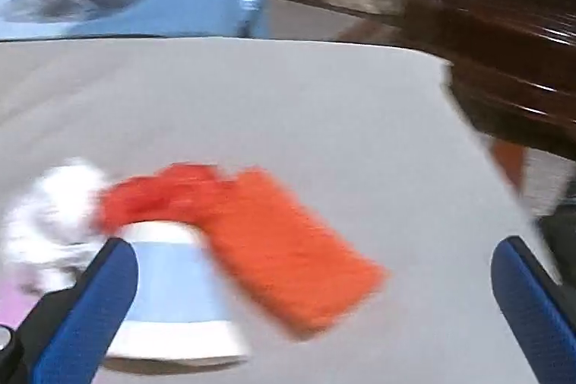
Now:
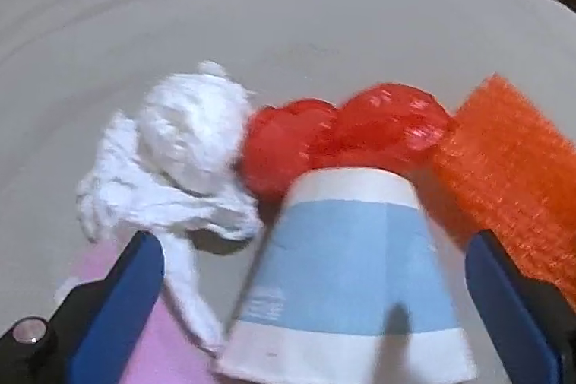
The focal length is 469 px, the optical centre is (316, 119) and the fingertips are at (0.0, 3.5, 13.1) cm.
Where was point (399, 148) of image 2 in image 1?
[179, 207]
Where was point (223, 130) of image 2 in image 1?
[80, 202]
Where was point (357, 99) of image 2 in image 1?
[161, 176]
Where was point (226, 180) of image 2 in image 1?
[87, 233]
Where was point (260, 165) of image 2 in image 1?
[101, 222]
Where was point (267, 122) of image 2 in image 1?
[107, 194]
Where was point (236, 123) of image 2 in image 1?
[90, 196]
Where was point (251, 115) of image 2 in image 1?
[99, 190]
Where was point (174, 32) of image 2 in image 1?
[70, 124]
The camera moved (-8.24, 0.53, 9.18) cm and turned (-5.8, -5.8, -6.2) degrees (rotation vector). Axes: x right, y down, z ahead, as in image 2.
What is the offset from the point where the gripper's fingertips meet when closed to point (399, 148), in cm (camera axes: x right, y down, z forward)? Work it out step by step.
In image 1: (179, 207)
Lens distortion: small
With the camera's turn undone = (179, 207) rotated by (5.8, 5.8, 6.2) degrees = (225, 145)
Disparity in x = 225 - 399 = -174 px
Pixels from centre = 225 - 316 = -91 px
Depth = (focal length * move right - pixels from centre * move ahead) / disparity = (469 * (-8.24) - (-91) * 9.18) / (-174) = (-3864.56 - (-835.38)) / (-174) = -3029.18 / (-174) = 17.4 cm
Right of the camera = (x - centre x) * depth / focal length = (399 - 316) * 17.4 / 469 = 3.1 cm
Down from the camera = (y - centre y) * depth / focal length = (148 - 119) * 17.4 / 469 = 1.1 cm
Offset = (right, down, depth) - fingertips = (3.1, 1.1, 17.4) - (0.0, 3.5, 13.1) = (3.1, -2.4, 4.3) cm
If I closed now, would that point be between the fingertips? no
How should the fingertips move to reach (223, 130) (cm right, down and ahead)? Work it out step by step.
In image 1: (80, 202)
Lens distortion: too large to triangulate
Estimated depth ≈ 17.2 cm
Right of the camera = (x - centre x) * depth / focal length = (223 - 316) * 17.2 / 469 = -3.4 cm
Down from the camera = (y - centre y) * depth / focal length = (130 - 119) * 17.2 / 469 = 0.4 cm
Offset = (right, down, depth) - fingertips = (-3.4, 0.4, 17.2) - (0.0, 3.5, 13.1) = (-3.4, -3.1, 4.1) cm
If I closed now, would that point be between the fingertips? no
